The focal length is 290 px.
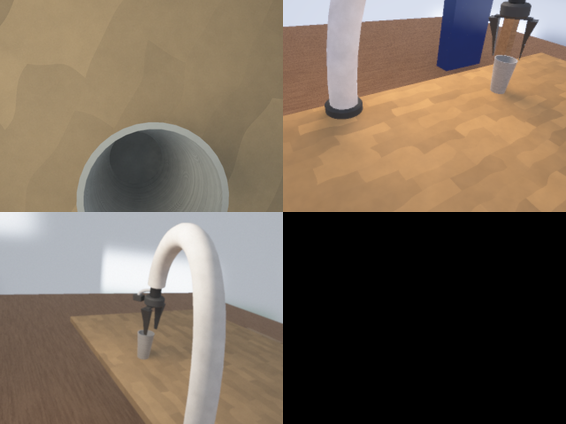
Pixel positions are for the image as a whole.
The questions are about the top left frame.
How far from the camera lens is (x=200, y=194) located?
0.496 feet

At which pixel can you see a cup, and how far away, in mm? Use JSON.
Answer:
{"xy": [152, 191], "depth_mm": 206}

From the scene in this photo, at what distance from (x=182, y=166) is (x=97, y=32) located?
124 mm

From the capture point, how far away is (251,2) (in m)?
0.242

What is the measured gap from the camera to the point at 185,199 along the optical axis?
166mm

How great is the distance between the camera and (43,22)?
0.225m

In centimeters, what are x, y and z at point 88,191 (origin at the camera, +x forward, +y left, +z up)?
(13.3, 2.5, -4.0)

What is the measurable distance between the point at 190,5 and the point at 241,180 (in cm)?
14.9

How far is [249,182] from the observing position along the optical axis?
241 mm

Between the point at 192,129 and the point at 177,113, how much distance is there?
18 mm

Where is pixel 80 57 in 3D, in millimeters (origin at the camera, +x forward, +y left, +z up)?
(228, 48, 38)

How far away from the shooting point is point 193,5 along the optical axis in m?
0.237

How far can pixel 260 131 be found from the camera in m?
0.242

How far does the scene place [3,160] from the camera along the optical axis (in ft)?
0.727
